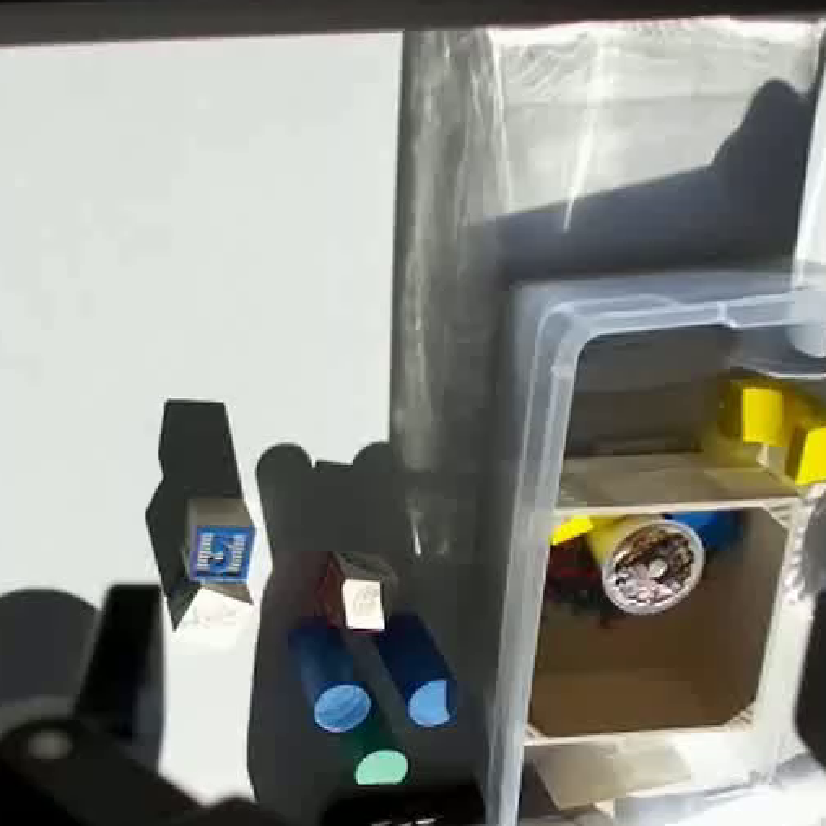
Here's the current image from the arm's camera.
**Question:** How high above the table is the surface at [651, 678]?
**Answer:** ~0.041 m

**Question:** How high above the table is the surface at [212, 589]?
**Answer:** ~0.030 m

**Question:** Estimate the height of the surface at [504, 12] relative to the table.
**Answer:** ~0.000 m

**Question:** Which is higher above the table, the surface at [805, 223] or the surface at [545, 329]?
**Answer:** the surface at [545, 329]

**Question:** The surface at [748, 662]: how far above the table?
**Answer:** ~0.073 m

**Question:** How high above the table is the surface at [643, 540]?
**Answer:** ~0.065 m

